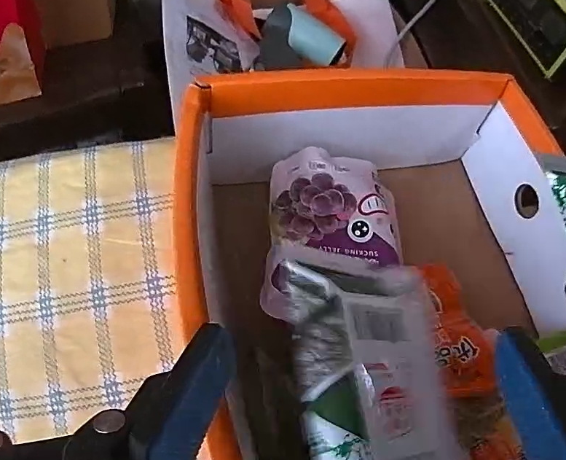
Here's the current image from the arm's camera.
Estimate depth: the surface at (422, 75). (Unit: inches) 8.0
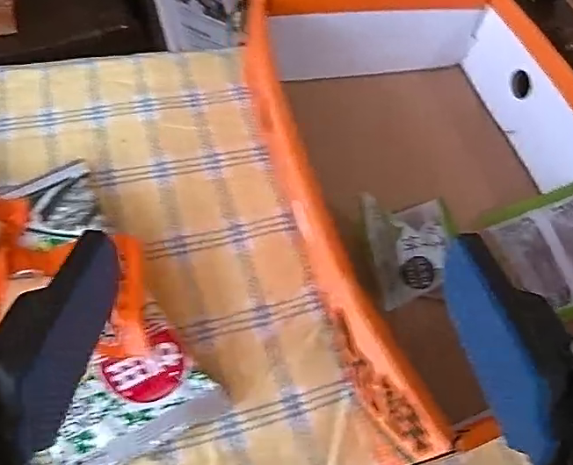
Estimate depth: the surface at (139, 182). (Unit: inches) 11.0
